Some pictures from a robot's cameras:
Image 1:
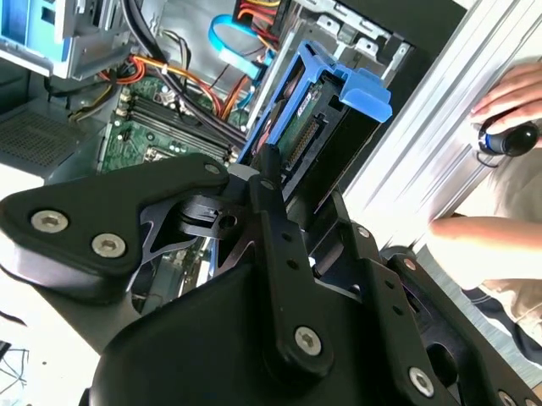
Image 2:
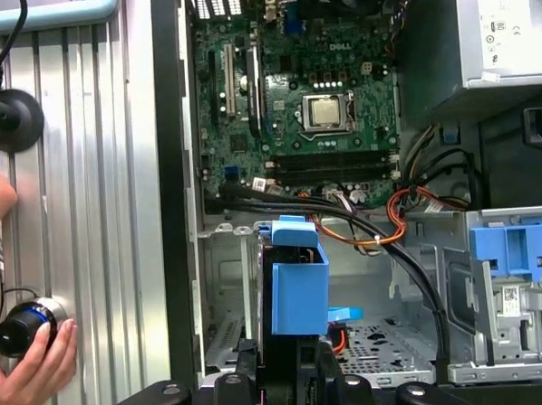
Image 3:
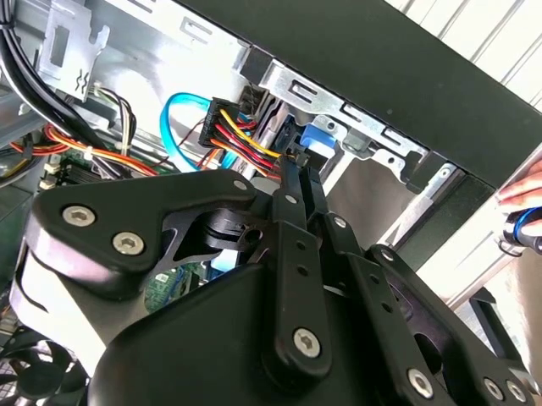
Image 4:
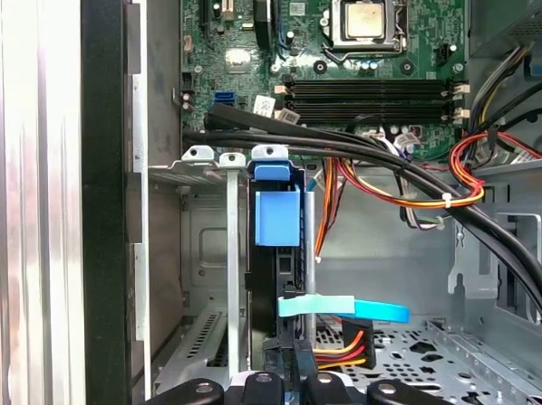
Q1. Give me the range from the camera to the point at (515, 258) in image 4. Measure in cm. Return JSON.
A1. {"answer_cm": 21.0}

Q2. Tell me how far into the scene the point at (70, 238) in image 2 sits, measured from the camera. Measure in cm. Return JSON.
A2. {"answer_cm": 45.8}

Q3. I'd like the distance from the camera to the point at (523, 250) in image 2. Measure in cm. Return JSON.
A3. {"answer_cm": 28.8}

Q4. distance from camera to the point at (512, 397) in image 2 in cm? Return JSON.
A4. {"answer_cm": 28.5}

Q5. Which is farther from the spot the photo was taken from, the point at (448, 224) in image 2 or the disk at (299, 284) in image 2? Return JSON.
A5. {"answer": "point at (448, 224) in image 2"}

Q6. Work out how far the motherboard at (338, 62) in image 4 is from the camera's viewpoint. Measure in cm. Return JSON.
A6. {"answer_cm": 31.1}

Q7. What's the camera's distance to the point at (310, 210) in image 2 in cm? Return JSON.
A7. {"answer_cm": 37.7}

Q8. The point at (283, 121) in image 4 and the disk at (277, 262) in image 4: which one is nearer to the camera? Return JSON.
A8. {"answer": "disk at (277, 262) in image 4"}

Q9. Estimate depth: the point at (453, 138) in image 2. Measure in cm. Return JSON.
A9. {"answer_cm": 45.2}

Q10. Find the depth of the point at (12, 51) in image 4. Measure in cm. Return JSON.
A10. {"answer_cm": 33.0}

